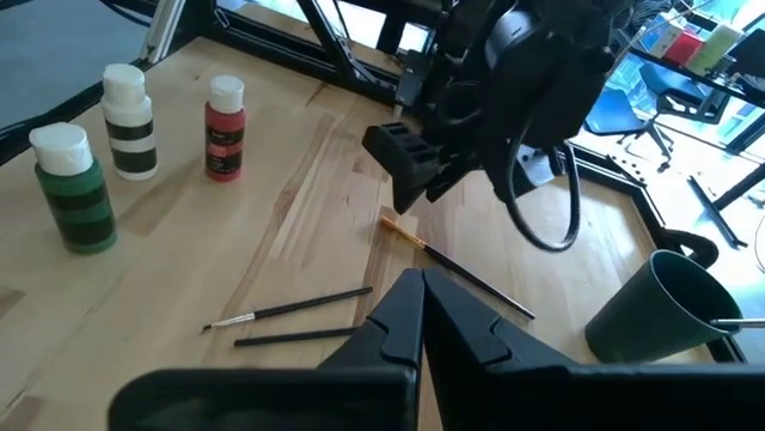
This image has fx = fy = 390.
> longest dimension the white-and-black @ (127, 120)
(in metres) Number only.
0.100
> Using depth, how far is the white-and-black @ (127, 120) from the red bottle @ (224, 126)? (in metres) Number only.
0.072
